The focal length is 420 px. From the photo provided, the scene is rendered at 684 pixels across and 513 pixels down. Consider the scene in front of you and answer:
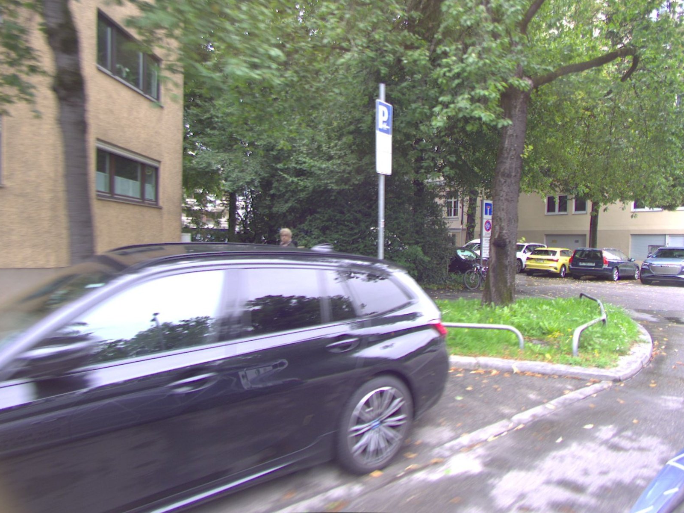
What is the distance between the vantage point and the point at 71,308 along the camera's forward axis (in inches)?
122

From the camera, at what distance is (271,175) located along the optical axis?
14808mm

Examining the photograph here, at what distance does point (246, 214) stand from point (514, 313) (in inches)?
468

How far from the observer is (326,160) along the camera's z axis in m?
12.0

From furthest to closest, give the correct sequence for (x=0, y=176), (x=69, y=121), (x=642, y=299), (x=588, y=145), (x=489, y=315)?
(x=588, y=145) → (x=642, y=299) → (x=0, y=176) → (x=489, y=315) → (x=69, y=121)

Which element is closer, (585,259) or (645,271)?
(645,271)

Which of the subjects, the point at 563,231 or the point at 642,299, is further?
the point at 563,231

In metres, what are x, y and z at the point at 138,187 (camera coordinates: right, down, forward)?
(-5.41, -1.76, 11.25)

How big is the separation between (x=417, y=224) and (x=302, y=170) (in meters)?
4.05

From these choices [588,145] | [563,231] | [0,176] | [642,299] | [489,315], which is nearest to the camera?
[489,315]

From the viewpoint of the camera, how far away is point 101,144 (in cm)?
962

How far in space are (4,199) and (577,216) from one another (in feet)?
103

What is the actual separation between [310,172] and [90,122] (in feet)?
30.0

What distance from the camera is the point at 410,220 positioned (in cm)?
1348

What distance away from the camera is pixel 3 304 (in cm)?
282

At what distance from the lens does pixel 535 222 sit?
31873 millimetres

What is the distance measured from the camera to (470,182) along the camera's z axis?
18570mm

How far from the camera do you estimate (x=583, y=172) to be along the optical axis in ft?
44.9

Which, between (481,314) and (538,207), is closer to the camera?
(481,314)

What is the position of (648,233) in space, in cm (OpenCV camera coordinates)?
(1912, -141, 2649)

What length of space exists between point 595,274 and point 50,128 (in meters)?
23.5

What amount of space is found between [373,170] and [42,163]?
7.89m

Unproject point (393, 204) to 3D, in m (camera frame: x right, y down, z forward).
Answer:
(1.62, -1.58, 13.48)
